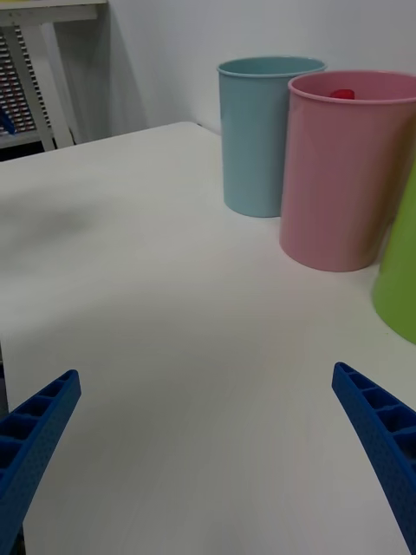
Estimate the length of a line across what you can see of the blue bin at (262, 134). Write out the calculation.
True size: about 27.0 cm
Edge pixels: (271, 56), (271, 217)
Size in the image = 217 - 56 = 161 px
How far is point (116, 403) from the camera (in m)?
0.337
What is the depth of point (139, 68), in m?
1.250
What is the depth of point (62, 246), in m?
0.553
